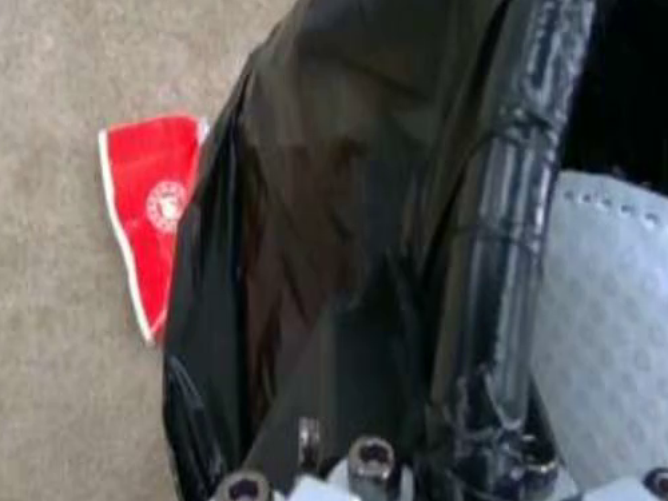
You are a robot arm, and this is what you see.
Can you tell how far the red paper carton near [154, 206] is from the camera? Reply in plain English.

Seen from the camera, the red paper carton near [154, 206] lies at a depth of 578 mm.

Point [139, 127]: less than 300 mm from camera? Return a boolean.

false

Need depth of point [14, 500] from the camera. Reply in plain English.

In this image, the depth of point [14, 500] is roughly 471 mm.

